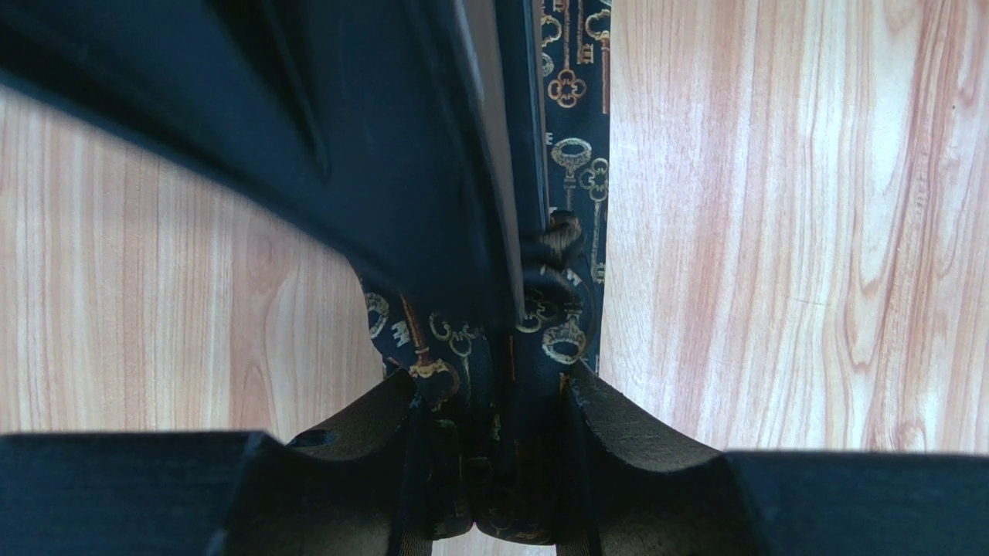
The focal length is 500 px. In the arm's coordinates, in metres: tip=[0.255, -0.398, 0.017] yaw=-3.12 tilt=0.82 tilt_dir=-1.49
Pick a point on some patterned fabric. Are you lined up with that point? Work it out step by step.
Patterned fabric: at (489, 375)
Going straight down, the gripper lands at: (498, 346)
Error right in the image ≈ 0.001 m
Error up in the image ≈ 0.001 m
Image right, in the arm's axes = (cos(yaw), sin(yaw)) = (cos(-3.12), sin(-3.12)) = (-1.000, -0.022)
Image up, in the arm's axes = (-sin(yaw), cos(yaw)) = (0.022, -1.000)
Move = error right * image right + error up * image up = 0.001 * (-1.000, -0.022) + 0.001 * (0.022, -1.000) = (-0.001, -0.001) m
New position = tip + move = (0.255, -0.398) + (-0.001, -0.001) = (0.254, -0.399) m
Distance to move = sqrt((-0.001)^2 + (-0.001)^2) = 0.001 m
Lined up (within 0.02 m)? 0.001 < 0.02, so yes
